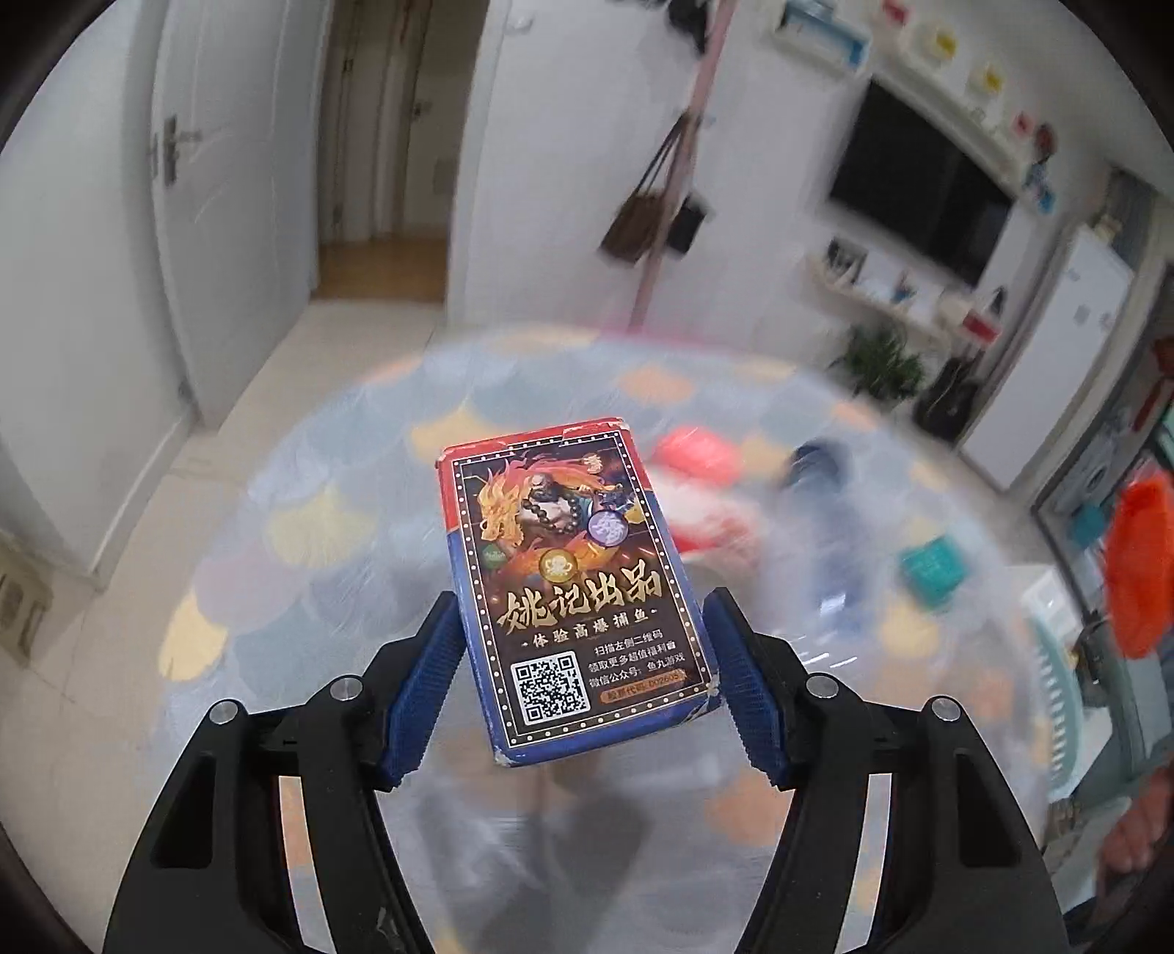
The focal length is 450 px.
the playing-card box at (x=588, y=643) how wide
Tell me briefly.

I'd say 57 millimeters.

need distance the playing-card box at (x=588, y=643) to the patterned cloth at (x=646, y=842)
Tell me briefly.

Looks like 104 millimeters.

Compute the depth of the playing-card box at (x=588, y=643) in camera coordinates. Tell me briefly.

About 103 millimeters from the camera.

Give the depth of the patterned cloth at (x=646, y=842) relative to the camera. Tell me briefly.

131 millimeters or so.

